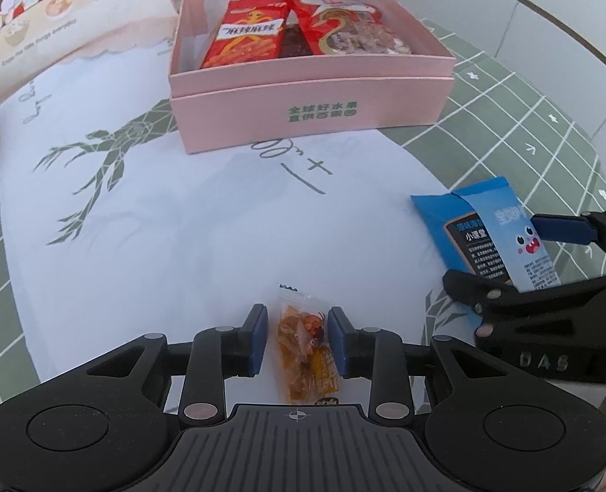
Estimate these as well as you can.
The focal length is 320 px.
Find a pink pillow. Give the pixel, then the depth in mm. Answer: There isn't a pink pillow in this view.
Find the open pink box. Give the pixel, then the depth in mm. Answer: (312, 91), 190 mm
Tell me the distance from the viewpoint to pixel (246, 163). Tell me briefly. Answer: About 216 mm from the camera.
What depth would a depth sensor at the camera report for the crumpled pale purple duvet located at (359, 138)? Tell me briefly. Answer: I can't find the crumpled pale purple duvet in this picture.
